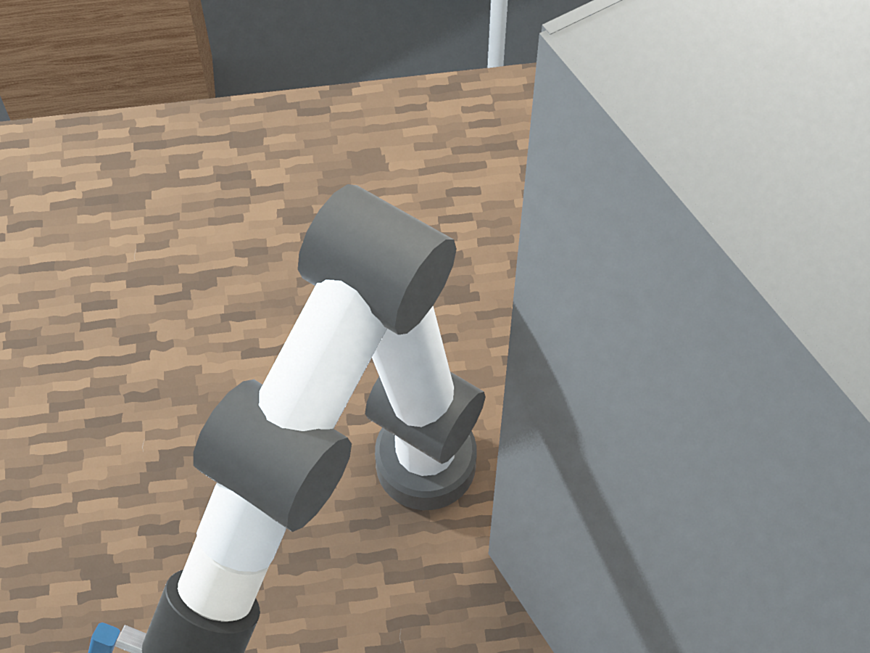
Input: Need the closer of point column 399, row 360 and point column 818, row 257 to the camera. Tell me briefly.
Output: Point column 818, row 257 is the nearer one.
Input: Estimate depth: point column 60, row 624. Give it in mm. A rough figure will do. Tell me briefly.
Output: The depth is 1126 mm.
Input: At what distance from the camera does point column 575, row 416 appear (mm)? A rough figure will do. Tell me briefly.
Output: 801 mm or so.
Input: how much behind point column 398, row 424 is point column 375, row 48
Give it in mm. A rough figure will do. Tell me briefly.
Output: It's 1549 mm farther away.
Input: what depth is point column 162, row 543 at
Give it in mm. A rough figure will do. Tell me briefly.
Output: About 1160 mm from the camera.
